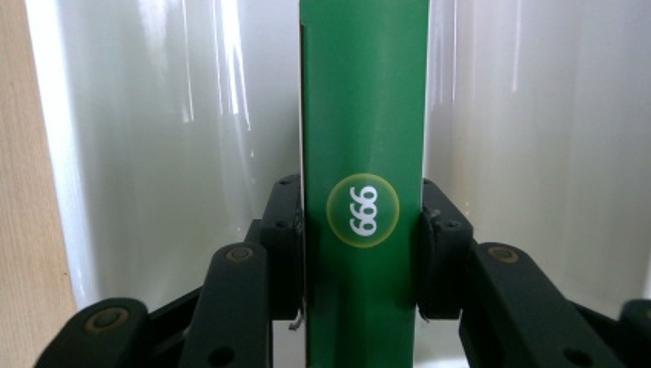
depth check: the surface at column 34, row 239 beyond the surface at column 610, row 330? yes
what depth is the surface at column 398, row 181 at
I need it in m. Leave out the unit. 0.079
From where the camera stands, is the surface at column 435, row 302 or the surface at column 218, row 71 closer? surface at column 435, row 302
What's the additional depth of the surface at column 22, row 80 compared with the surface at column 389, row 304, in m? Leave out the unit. 0.119
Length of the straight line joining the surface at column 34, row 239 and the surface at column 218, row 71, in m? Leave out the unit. 0.164
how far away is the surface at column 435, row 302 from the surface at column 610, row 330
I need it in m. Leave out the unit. 0.033
